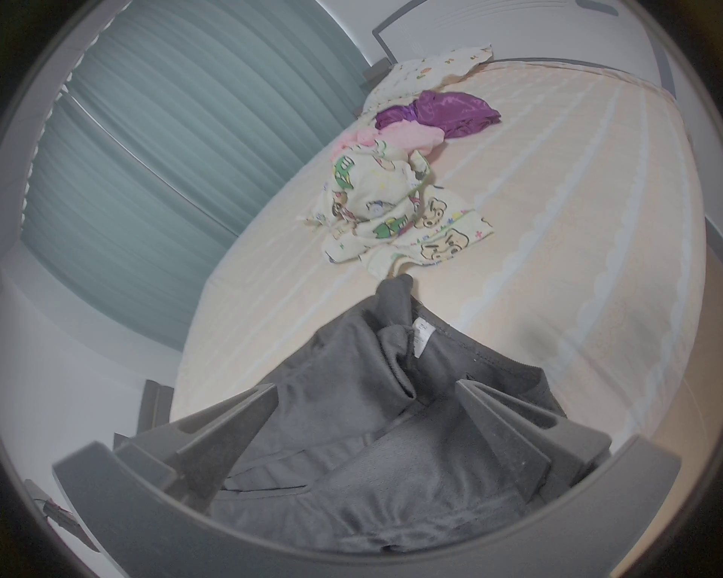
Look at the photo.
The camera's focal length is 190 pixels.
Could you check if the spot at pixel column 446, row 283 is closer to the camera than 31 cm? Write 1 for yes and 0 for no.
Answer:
1
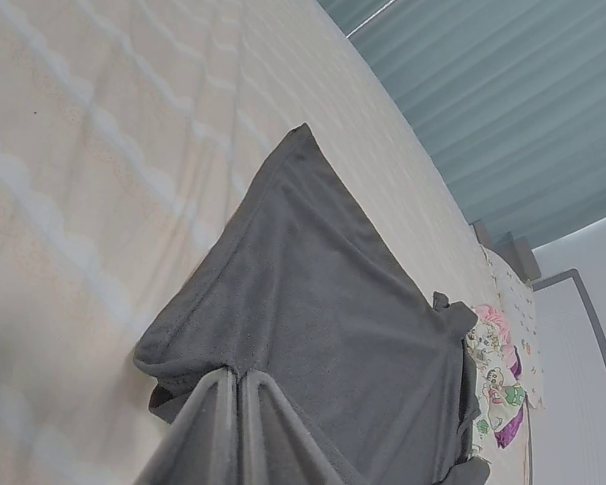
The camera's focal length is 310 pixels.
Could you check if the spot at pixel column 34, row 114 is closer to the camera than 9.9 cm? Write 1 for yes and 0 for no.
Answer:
0
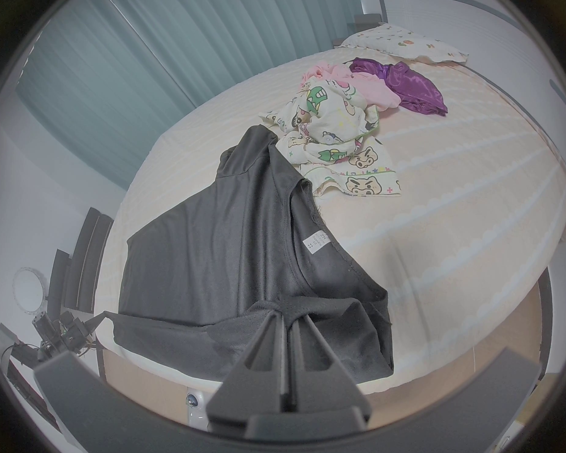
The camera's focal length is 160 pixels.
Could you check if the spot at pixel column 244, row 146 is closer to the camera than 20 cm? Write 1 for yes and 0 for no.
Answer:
0
